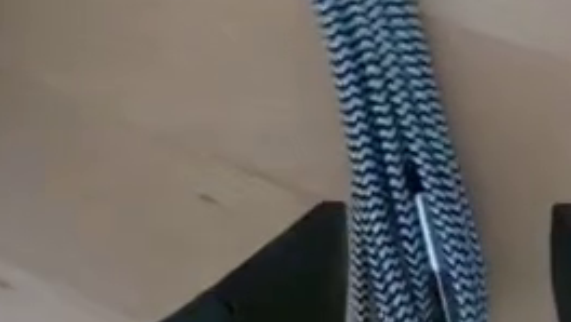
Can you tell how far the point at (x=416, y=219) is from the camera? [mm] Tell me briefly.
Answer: Looks like 141 mm.
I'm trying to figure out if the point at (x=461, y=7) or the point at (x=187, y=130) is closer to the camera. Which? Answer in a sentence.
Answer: I'd say the point at (x=461, y=7).
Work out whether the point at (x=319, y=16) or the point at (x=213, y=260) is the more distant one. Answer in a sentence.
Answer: My answer is the point at (x=213, y=260).
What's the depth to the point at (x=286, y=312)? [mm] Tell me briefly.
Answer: About 72 mm from the camera.
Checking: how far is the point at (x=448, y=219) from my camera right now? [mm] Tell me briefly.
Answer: 140 mm or so.
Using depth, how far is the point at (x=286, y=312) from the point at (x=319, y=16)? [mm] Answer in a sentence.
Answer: It comes to 84 mm.
